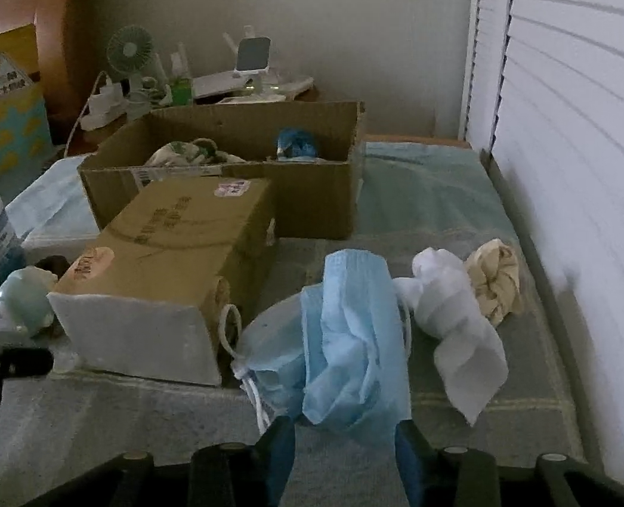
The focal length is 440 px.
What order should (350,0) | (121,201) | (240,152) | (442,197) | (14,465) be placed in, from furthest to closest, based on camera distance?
(350,0) > (240,152) > (442,197) > (121,201) > (14,465)

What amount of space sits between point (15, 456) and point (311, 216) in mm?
250

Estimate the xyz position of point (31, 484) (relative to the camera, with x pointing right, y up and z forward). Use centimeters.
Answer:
(-15.0, -11.1, 17.4)

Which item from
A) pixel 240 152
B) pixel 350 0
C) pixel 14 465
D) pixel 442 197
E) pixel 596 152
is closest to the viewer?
pixel 14 465

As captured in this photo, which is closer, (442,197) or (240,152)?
(442,197)

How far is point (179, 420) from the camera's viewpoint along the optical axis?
8.10 inches

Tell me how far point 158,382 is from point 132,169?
0.561 feet

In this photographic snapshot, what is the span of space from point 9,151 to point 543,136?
3.192 ft

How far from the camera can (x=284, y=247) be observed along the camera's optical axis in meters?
0.32

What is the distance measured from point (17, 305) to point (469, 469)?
0.933ft

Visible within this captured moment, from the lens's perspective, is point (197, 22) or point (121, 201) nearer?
point (121, 201)

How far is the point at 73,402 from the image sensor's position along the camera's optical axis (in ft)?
0.72

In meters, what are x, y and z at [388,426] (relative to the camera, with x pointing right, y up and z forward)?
(0.031, -0.070, 0.169)

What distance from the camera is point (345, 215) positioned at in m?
0.32

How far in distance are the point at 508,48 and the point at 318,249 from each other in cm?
32.1

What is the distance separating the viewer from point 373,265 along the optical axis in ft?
0.68

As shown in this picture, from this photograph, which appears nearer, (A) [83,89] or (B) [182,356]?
(B) [182,356]

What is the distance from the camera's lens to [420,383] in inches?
8.43

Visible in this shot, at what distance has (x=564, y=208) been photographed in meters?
0.27

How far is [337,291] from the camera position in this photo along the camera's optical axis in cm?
19.8

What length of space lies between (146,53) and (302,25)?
0.34 metres

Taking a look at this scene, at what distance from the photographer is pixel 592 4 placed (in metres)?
0.21

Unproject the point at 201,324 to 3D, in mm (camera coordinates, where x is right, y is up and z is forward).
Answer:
(-50, -31, 197)
